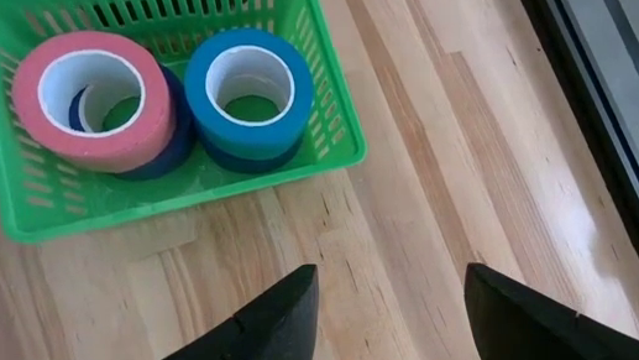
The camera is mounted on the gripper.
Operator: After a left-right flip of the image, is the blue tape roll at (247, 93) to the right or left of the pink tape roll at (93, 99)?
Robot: Left.
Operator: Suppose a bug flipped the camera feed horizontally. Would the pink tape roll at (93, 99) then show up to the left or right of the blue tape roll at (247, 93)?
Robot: Right.
